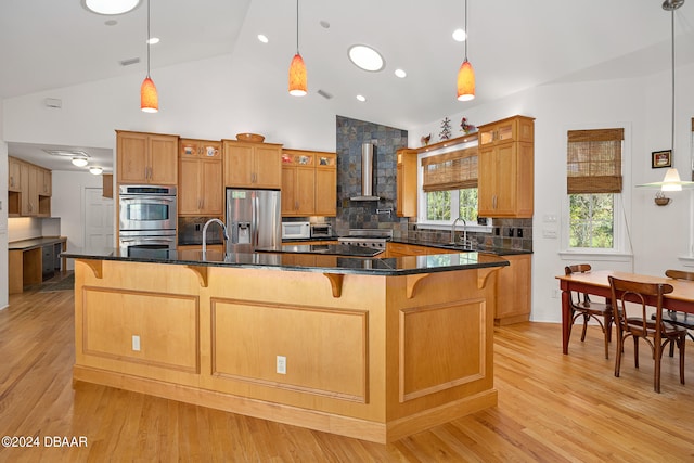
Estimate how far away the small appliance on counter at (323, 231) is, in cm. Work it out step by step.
Edges: (310, 230), (332, 230)
Physical size ≈ 39.2 cm
Apparent size = 332 - 310 = 22 px
Focal length ≈ 410 px
Distance from the camera = focal length * physical size / apparent size = 410 * 39.2 / 22 = 730.5 cm
